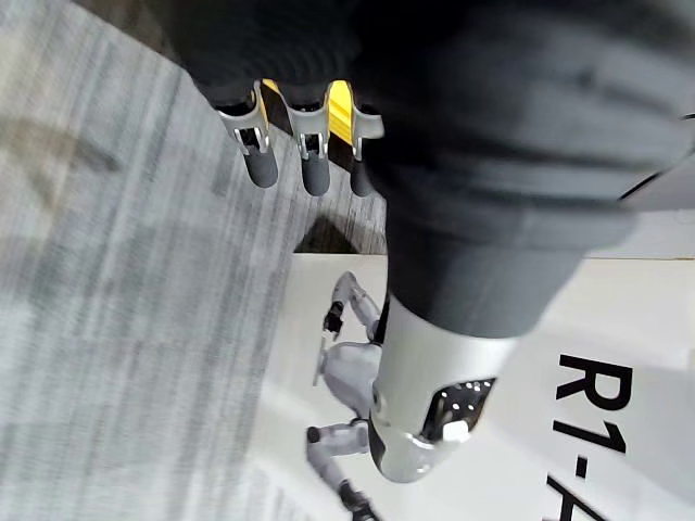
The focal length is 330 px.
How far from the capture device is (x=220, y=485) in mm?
646

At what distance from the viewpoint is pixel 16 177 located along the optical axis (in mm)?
425

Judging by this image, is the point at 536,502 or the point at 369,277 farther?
the point at 369,277

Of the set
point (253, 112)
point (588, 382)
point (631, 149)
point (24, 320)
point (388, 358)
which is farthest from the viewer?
point (24, 320)

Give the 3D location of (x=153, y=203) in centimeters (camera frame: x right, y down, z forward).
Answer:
(-33.9, -10.8, 54.2)

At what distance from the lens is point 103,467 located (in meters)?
0.505

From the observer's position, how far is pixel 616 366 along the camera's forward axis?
315 mm

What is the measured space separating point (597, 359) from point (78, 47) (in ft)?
2.541

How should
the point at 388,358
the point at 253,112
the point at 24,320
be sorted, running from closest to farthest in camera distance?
the point at 388,358 < the point at 253,112 < the point at 24,320

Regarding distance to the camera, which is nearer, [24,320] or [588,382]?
[588,382]

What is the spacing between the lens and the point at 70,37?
1.494 feet

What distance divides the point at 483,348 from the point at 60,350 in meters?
0.609

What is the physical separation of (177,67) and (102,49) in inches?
4.24

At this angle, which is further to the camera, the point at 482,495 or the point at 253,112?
the point at 482,495

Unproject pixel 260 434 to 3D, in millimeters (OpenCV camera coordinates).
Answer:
(-199, 337, 662)

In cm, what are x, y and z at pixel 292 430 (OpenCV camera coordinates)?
(-12.0, 29.8, 60.0)

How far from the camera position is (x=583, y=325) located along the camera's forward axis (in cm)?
34.0

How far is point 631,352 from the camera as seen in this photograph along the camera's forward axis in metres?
0.310

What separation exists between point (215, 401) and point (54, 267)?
0.346 metres

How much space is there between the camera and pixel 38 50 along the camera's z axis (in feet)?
1.417

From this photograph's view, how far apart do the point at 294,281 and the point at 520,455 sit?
50.4 centimetres

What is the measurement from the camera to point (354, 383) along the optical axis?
52.0cm

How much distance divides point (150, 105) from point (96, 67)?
79mm
